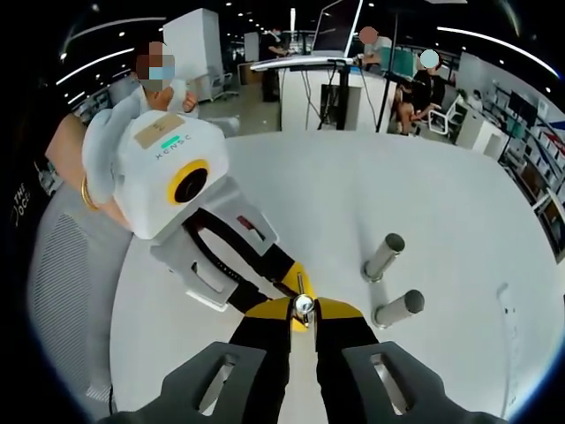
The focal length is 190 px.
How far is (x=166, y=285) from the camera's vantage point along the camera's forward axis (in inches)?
7.07

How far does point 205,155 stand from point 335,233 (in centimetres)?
18.3

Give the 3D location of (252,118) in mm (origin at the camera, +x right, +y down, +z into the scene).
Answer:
(-600, -1413, 2421)

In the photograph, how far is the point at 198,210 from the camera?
0.122m

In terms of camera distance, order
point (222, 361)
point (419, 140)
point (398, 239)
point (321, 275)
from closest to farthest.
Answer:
point (222, 361) < point (398, 239) < point (321, 275) < point (419, 140)

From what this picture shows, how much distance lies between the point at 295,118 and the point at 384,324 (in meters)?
1.886

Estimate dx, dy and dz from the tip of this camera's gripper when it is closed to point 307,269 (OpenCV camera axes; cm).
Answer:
(1.1, -0.4, 7.2)

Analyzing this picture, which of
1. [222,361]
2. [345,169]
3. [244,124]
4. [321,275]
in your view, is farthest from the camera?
[244,124]

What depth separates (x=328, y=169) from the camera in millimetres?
312

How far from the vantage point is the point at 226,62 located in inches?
121.95

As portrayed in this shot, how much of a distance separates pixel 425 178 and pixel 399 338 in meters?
0.300

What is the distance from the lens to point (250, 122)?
2.326 metres

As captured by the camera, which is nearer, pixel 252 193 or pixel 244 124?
pixel 252 193

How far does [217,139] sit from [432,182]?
0.380m

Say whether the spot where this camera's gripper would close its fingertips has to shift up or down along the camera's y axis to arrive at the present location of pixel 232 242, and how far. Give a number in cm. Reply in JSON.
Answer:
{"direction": "up", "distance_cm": 4.2}

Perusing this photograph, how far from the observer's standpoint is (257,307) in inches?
3.86

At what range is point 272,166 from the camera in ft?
1.047

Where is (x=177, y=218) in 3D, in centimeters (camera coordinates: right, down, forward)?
(-7.4, 0.2, 10.3)

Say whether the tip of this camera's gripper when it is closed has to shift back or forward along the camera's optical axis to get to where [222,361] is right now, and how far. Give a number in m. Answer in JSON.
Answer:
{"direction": "back", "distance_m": 0.077}

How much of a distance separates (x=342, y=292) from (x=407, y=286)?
0.080 metres

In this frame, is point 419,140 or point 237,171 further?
point 419,140

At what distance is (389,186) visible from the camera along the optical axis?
28.4cm

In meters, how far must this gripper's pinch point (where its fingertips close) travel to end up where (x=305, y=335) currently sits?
0.058

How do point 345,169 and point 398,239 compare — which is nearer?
point 398,239

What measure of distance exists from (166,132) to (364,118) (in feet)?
6.824

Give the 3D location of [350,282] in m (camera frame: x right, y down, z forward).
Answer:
(0.061, 0.071, 0.186)

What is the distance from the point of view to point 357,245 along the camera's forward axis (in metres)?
0.216
